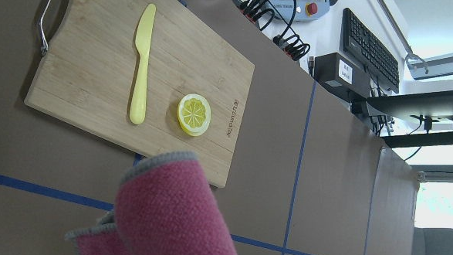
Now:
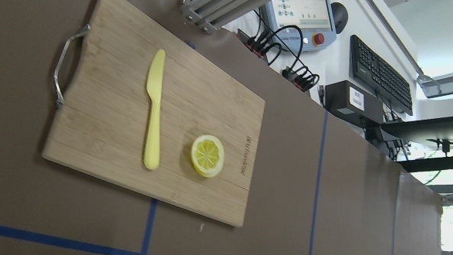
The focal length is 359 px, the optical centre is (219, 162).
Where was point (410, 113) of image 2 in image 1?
[397, 92]
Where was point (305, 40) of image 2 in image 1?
[298, 9]
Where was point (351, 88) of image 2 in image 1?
[341, 61]
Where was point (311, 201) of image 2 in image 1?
[293, 168]
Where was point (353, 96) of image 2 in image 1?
[342, 69]
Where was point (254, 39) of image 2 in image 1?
[246, 3]
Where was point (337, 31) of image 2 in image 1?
[331, 2]
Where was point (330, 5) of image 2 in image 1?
out of view
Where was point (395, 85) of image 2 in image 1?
[384, 62]
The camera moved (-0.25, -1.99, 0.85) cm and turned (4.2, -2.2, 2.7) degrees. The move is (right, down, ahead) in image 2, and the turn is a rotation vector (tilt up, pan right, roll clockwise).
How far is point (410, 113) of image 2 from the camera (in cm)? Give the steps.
Same point in image 1: (397, 92)
Lens distortion: small
Without the rotation = (397, 92) rotated by (-4.2, 2.2, -2.7) degrees = (409, 109)
Shift in y = 109 - 113 = -4 px, too small to triangulate
Depth ~ 142.2 cm
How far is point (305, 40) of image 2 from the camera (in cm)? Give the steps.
Same point in image 1: (298, 9)
Lens distortion: small
Without the rotation = (298, 9) rotated by (-4.2, 2.2, -2.7) degrees = (304, 34)
Shift in y = 34 - 40 = -6 px, too small to triangulate
Depth ~ 94.5 cm
